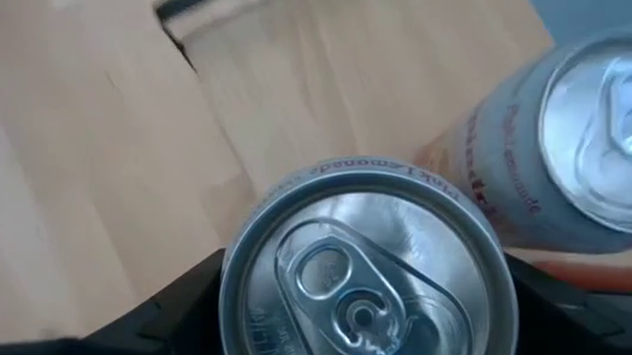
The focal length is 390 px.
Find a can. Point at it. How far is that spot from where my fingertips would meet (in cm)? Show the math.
Where the fingertips would meet: at (355, 275), depth: about 10.9 cm
Can: at (368, 305), depth: about 7.6 cm
Forward = object depth - fingertip depth = 7.6 - 10.9 = -3.3 cm
Right of the fingertips: about -0.1 cm
Down from the fingertips: about 0.0 cm
Total distance = sqrt(forward^2 + right^2 + down^2) = sqrt((-3.3)^2 + (-0.1)^2 + 0.0^2) = 3.3 cm
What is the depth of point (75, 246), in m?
0.370
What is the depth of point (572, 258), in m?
0.219
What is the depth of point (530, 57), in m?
0.232
